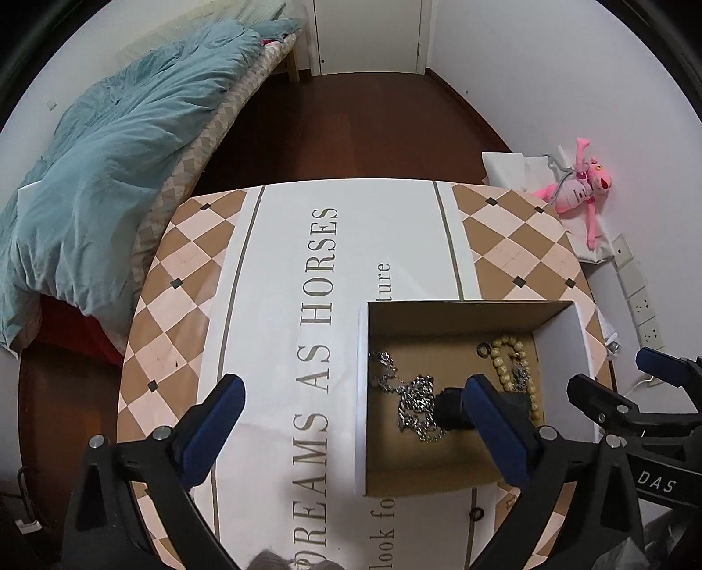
Where in the image do you see the table, and how far from the camera (in metres)? Answer: (x=281, y=307), 0.25 metres
Would you say the surface at (x=544, y=116) is behind the surface at (x=355, y=250), depth-wise, from the camera's view? Answer: Yes.
